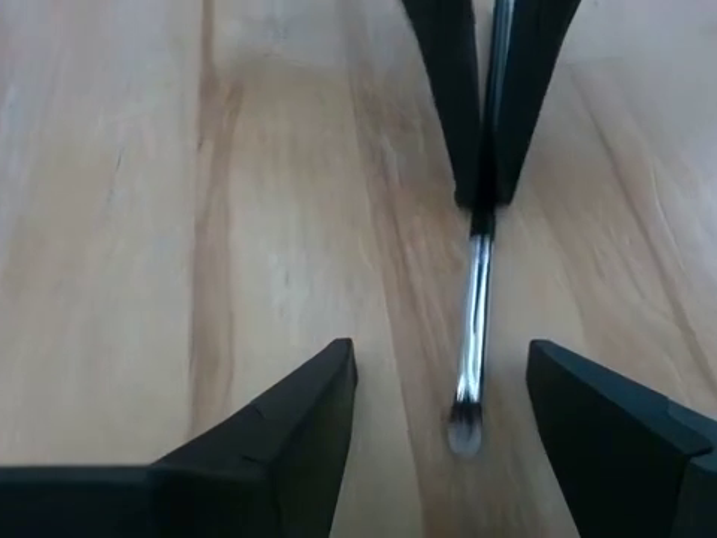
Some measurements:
* **closest between the surface at (x=531, y=233) and the surface at (x=324, y=356):** The surface at (x=324, y=356).
* **camera depth of the surface at (x=616, y=505):** 0.068m.
* **sensor-to-surface at (x=200, y=314) distance:** 0.126m.
